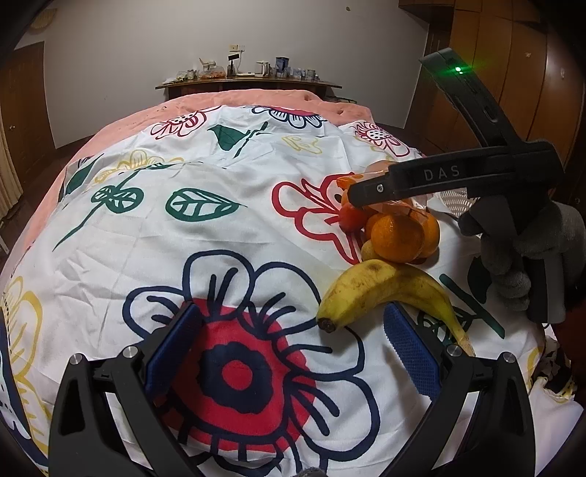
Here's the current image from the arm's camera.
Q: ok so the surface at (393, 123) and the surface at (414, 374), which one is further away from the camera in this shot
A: the surface at (393, 123)
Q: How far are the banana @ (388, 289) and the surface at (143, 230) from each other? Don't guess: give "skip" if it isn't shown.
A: around 6.6 inches
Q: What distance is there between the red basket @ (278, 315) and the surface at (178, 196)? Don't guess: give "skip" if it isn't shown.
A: skip
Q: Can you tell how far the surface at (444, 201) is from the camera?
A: around 13.3 inches
